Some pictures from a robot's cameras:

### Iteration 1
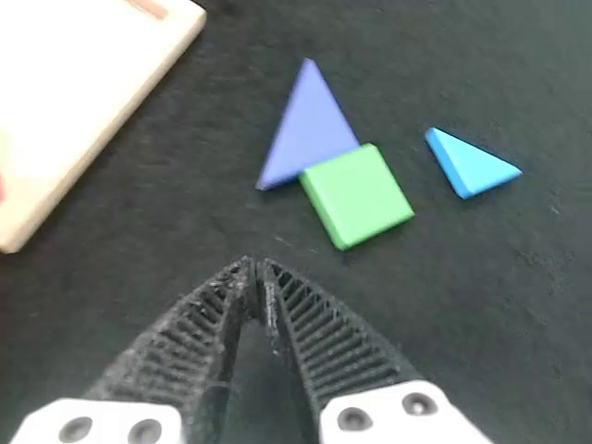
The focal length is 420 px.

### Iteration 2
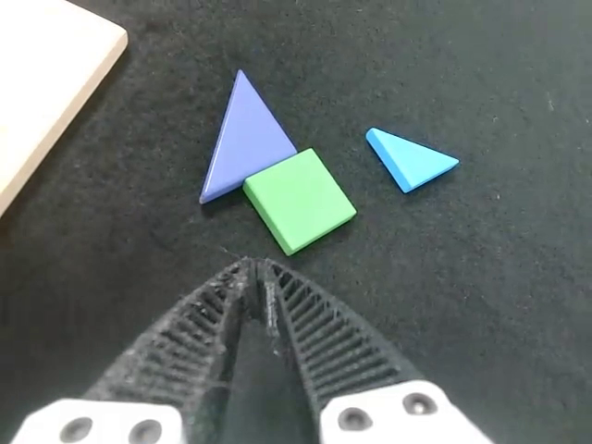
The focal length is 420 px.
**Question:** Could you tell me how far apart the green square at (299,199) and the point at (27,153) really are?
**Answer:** 4.0in

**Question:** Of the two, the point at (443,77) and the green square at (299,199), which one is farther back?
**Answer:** the point at (443,77)

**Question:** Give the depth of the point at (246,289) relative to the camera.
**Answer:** 4.9in

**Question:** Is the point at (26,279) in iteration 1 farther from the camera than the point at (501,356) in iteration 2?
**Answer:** nope

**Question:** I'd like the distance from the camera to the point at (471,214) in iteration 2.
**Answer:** 8.1in

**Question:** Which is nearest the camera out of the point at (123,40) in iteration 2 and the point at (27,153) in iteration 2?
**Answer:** the point at (27,153) in iteration 2

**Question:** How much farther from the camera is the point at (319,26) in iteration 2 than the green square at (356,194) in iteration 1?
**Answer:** 2.0in

